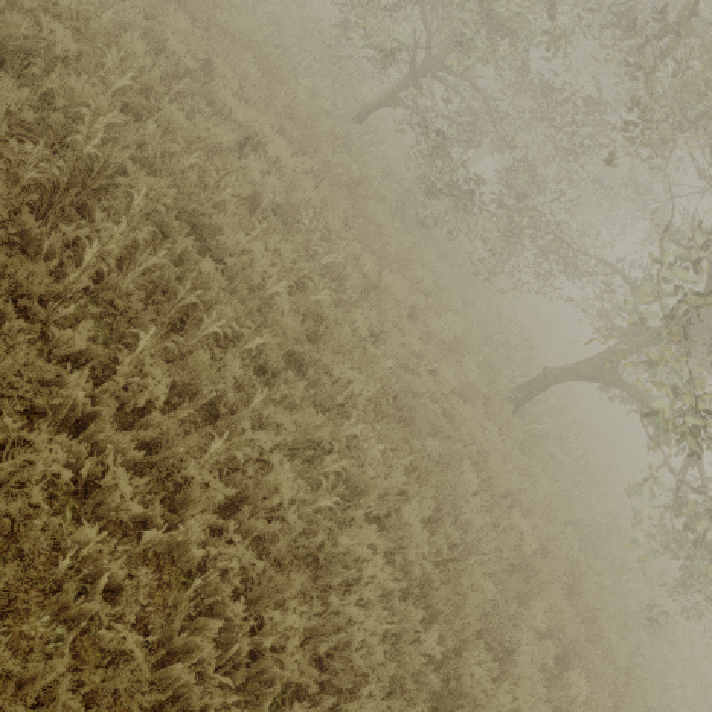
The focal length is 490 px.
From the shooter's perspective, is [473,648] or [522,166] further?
[522,166]

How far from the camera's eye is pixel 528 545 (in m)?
7.63

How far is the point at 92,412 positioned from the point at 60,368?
445 mm

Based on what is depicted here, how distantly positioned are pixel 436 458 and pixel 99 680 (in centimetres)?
500

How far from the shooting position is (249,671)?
13.0 ft

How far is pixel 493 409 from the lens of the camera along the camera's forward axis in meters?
10.00

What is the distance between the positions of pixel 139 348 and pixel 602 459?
50.0 ft

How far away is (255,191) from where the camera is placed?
7.58 metres

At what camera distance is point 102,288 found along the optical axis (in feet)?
16.0

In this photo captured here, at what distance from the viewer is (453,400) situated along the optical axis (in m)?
8.95

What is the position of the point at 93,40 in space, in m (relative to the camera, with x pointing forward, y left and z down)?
(6.32, 3.13, -3.83)

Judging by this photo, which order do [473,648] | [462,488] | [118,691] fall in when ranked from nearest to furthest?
[118,691] < [473,648] < [462,488]

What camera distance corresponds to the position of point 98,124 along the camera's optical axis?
5.44 meters

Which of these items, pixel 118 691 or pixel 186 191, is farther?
pixel 186 191

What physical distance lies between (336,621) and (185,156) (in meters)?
5.43

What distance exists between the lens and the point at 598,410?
18.4 metres

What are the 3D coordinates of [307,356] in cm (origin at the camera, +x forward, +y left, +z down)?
(657, 61, 0)

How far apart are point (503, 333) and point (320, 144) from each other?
634 cm

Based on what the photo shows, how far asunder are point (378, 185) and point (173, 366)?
812cm

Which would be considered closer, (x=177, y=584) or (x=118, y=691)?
(x=118, y=691)

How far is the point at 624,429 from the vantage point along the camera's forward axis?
833 inches

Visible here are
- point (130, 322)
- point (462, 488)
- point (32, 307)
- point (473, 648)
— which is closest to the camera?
point (32, 307)

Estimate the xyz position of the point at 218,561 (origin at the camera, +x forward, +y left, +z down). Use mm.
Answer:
(4114, 1088, 1677)
